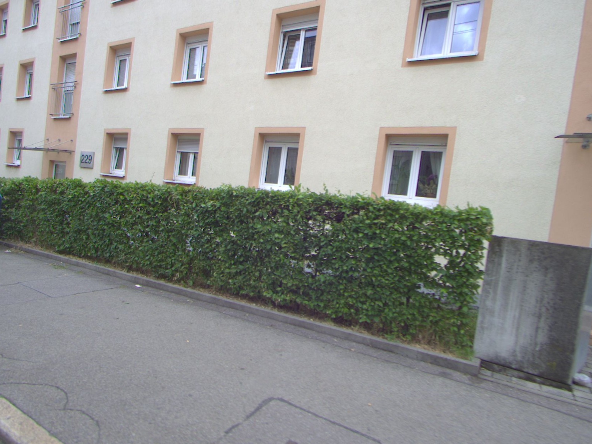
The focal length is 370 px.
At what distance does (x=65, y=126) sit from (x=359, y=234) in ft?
41.5

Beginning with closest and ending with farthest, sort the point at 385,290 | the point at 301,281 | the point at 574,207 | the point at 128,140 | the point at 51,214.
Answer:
the point at 385,290, the point at 301,281, the point at 574,207, the point at 51,214, the point at 128,140

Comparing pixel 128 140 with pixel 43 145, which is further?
pixel 43 145

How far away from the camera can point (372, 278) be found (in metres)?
4.23

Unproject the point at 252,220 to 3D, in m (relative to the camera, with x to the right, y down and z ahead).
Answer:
(-0.61, -0.02, 5.14)

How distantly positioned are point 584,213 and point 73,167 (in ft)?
45.6

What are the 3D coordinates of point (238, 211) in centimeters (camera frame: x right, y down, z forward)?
(-82, -14, 519)

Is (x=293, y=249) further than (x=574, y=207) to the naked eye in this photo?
No

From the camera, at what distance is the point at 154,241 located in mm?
6399

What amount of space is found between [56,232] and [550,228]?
31.3ft

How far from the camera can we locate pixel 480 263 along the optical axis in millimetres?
3730

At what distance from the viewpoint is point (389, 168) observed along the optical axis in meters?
7.22

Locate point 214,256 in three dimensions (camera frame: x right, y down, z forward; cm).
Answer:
(-123, 51, 552)

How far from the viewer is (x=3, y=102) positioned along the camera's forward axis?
15222 mm

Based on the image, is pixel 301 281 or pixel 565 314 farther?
pixel 301 281

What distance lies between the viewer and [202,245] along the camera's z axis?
5570mm

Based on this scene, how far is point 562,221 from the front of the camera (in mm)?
5586

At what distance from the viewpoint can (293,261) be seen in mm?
5081

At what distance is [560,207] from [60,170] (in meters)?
15.1

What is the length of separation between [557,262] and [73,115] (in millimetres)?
14111

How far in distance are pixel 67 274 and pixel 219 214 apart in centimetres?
350

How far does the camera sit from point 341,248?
14.5ft

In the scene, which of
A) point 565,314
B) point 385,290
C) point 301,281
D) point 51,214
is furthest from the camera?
point 51,214
